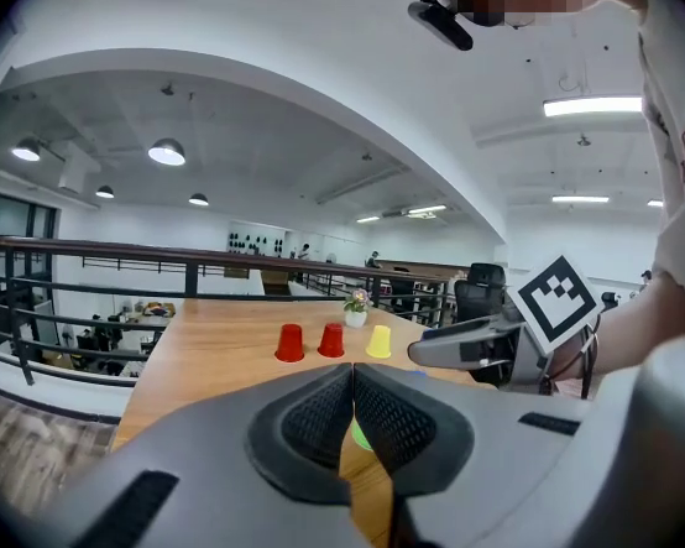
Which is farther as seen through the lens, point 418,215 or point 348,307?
point 418,215

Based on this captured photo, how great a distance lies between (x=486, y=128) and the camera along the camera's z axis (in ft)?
6.83

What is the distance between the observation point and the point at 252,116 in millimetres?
2532

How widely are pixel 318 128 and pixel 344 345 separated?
12.089 ft

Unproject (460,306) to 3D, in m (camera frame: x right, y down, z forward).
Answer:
(1.063, 0.294, 1.495)

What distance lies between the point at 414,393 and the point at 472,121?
377.4 cm

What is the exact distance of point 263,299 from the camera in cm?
101.3

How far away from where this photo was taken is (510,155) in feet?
7.67

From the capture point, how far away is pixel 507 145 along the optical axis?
7.016 feet

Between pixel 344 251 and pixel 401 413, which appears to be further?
pixel 344 251

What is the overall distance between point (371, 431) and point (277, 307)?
0.84m

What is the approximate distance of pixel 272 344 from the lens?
48.0 cm

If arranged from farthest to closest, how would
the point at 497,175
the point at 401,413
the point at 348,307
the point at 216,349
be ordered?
the point at 497,175 > the point at 348,307 > the point at 216,349 > the point at 401,413

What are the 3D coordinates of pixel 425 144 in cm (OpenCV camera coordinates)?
(85.3, -135.8, 160.2)

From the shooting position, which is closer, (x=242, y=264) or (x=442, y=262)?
(x=242, y=264)

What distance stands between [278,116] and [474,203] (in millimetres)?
3506

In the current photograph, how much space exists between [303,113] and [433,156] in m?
2.28

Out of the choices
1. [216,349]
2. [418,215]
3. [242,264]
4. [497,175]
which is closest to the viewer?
[216,349]

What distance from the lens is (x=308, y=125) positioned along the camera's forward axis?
2801 mm

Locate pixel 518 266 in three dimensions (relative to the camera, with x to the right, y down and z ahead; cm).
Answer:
(457.4, -19.2, 372.2)

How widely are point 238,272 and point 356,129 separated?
5589 mm

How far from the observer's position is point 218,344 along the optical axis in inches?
16.44

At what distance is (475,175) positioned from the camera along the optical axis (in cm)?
248.1
